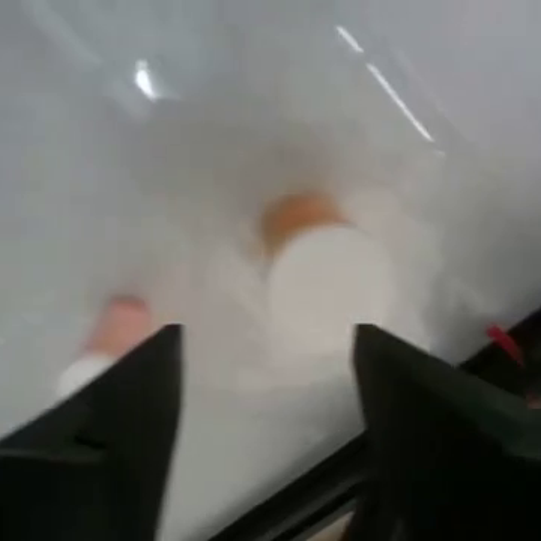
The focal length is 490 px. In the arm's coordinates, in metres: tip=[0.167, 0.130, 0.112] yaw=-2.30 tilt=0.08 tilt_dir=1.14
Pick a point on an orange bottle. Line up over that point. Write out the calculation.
Orange bottle: at (320, 278)
Where the gripper would land: (282, 282)
Offset right in the image ≈ 0.012 m
Offset up in the image ≈ 0.000 m
Image right, in the arm's axes = (cos(yaw), sin(yaw)) = (cos(-2.30), sin(-2.30)) = (-0.666, -0.746)
Image up, in the arm's axes = (-sin(yaw), cos(yaw)) = (0.746, -0.666)
Move = offset right × image right + offset up × image up = 0.012 × (-0.666, -0.746) + 0.000 × (0.746, -0.666) = (-0.008, -0.009) m
Target = tip + move = (0.167, 0.130) + (-0.008, -0.009) = (0.159, 0.121) m
Length of the move = √((-0.008)² + (-0.009)²) = 0.012 m
Lined up to begin with (within 0.02 m)? 0.012 < 0.02, so yes
